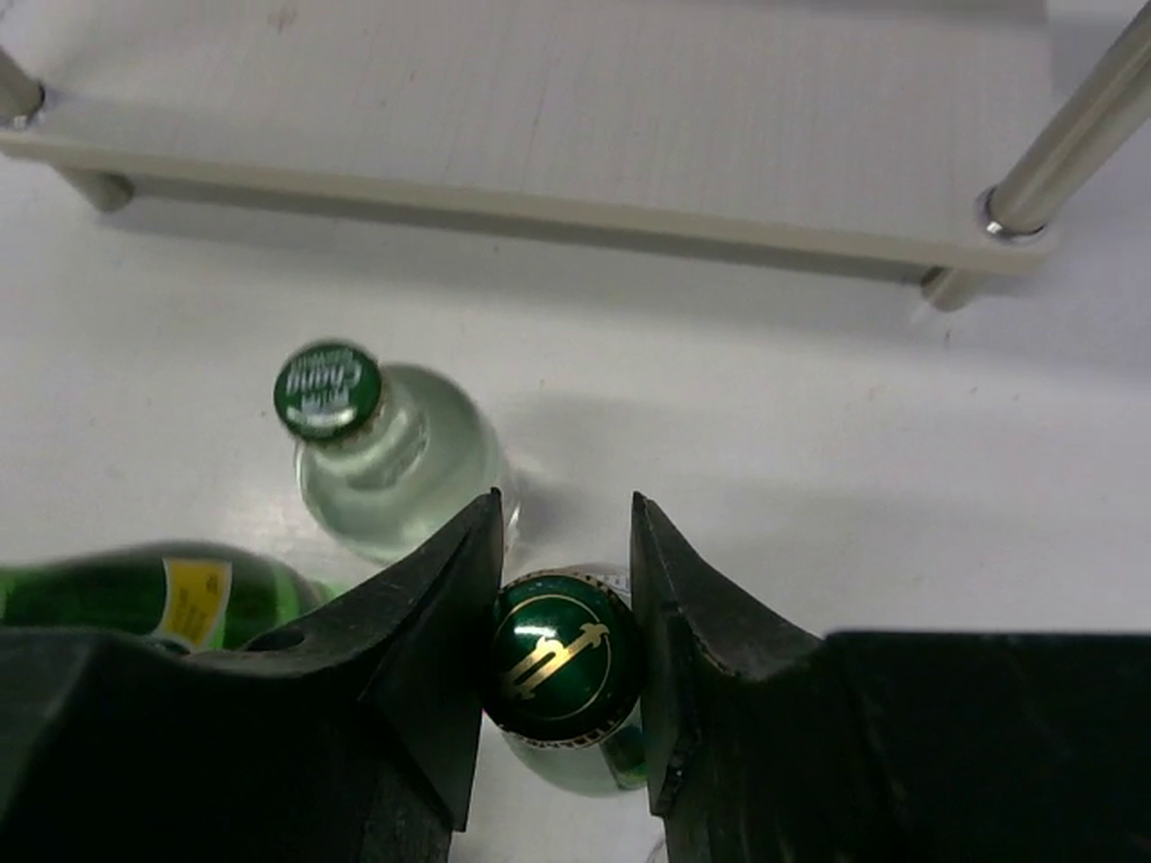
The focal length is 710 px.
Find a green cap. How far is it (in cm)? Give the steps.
Position in the image: (330, 385)
Edges: (274, 391), (383, 391)
Span in pixels = 383 - 274 = 109 px
True span ≈ 2.7 cm
Depth = focal length × true span / span in pixels = 710 × 2.7 / 109 = 17.6 cm
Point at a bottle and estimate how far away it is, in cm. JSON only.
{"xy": [398, 450], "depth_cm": 19.1}
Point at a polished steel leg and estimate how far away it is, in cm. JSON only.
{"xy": [1108, 106], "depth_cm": 23.7}
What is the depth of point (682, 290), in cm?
36.8
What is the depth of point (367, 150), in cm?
32.2
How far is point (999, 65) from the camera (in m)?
0.33
